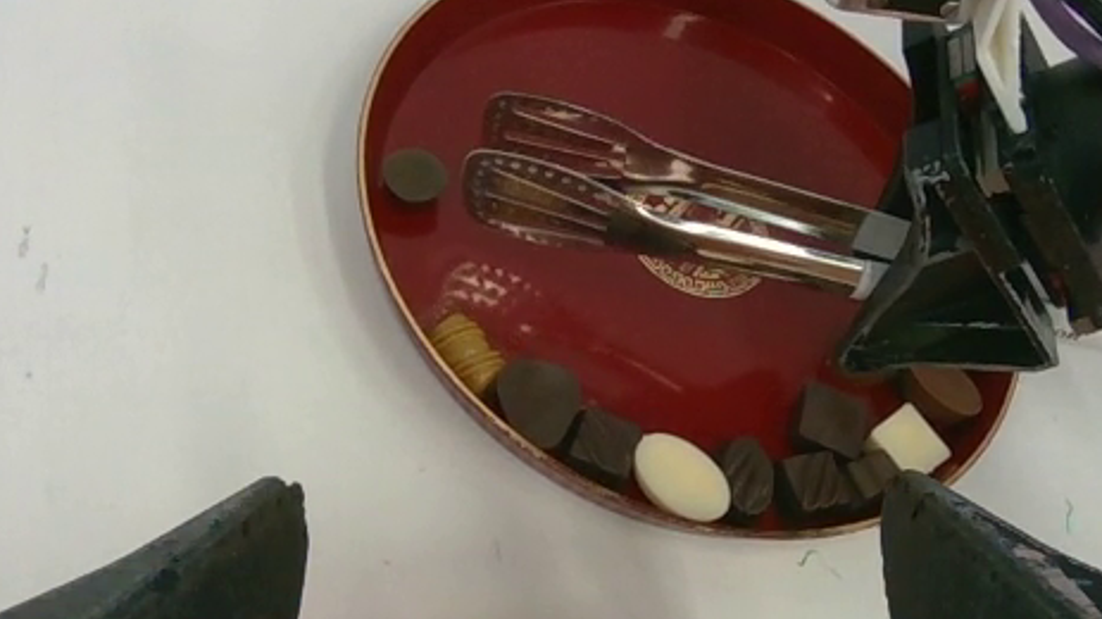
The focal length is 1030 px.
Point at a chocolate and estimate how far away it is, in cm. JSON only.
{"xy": [534, 386], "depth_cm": 37.1}
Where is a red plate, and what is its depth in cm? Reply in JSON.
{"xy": [627, 32], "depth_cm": 49.9}
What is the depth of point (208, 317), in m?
0.368
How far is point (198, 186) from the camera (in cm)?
39.3
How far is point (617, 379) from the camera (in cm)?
40.3
